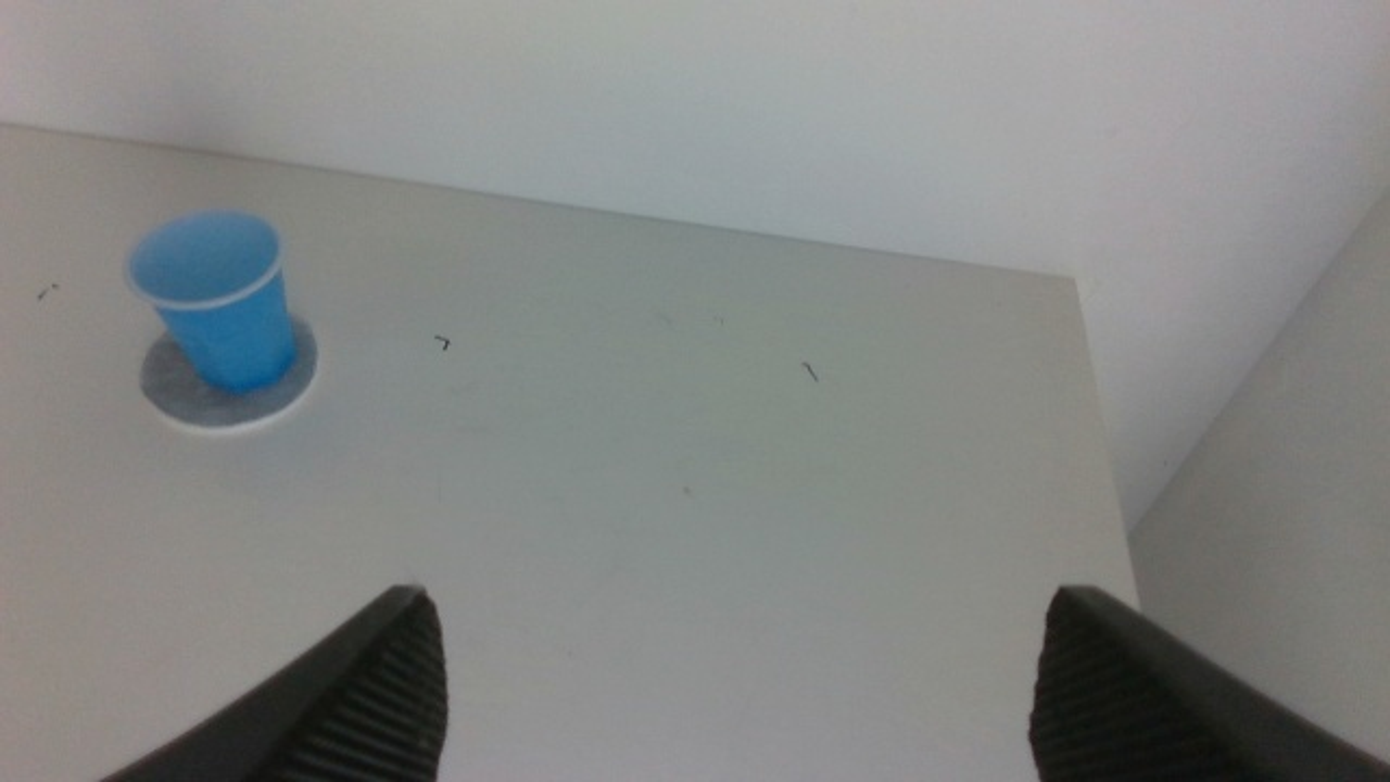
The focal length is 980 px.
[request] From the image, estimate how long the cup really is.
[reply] 0.090 m
